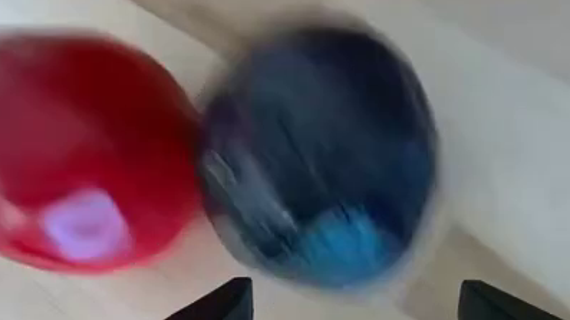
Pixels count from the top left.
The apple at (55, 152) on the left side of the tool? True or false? True.
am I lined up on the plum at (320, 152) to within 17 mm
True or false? False.
